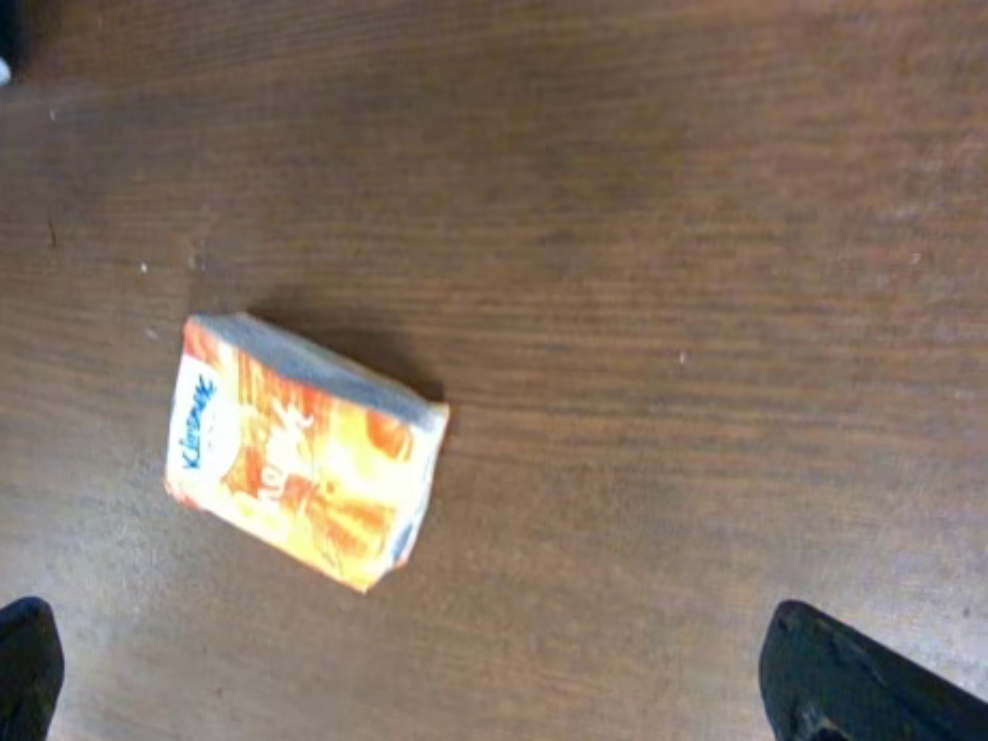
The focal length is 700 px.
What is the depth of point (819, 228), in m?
0.15
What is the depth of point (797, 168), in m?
0.15
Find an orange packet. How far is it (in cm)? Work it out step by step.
Location: (306, 439)
Endpoints: (253, 534), (336, 355)
Apparent size = √((336 − 253)² + (534 − 355)²) = 197 px
Physical size ≈ 5.5 cm
Depth = focal length × physical size / apparent size = 700 × 5.5 / 197 = 19.5 cm
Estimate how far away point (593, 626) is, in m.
0.19
